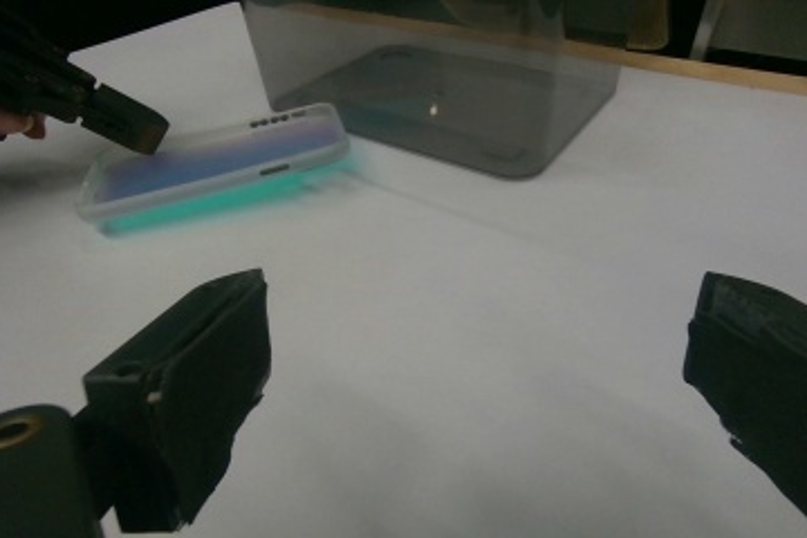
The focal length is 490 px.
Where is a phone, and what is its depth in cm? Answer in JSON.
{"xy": [227, 158], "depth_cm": 28.9}
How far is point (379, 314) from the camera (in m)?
0.21
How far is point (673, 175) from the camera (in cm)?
27.9
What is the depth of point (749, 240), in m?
0.24
